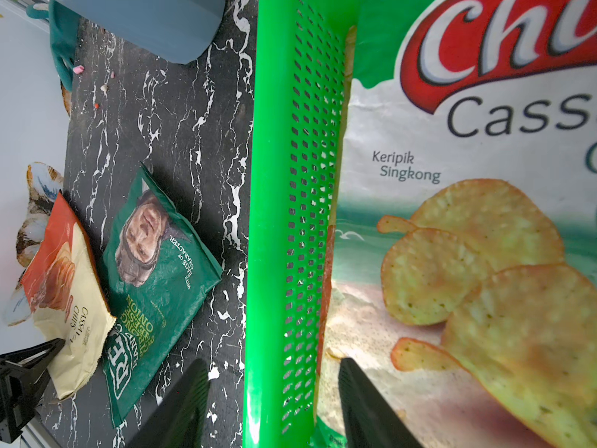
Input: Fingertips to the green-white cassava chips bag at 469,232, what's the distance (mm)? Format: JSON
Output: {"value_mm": 114}
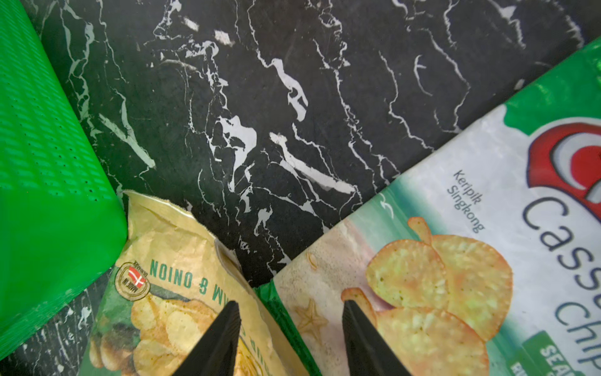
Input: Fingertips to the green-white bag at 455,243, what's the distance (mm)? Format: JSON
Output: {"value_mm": 105}
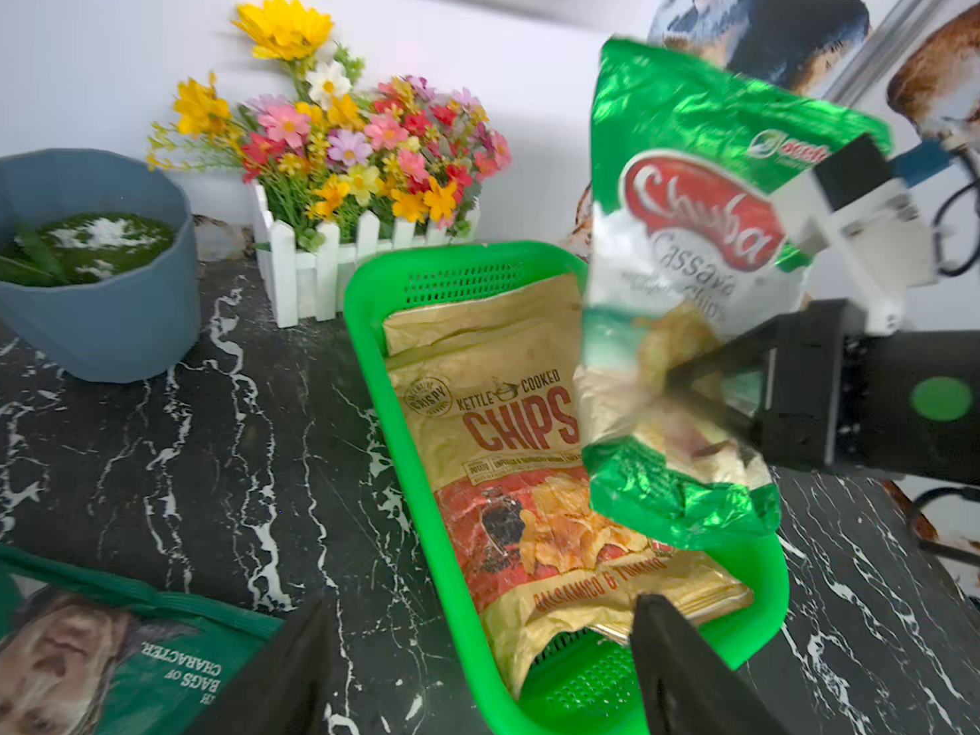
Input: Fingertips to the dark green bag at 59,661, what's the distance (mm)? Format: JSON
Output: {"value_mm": 306}
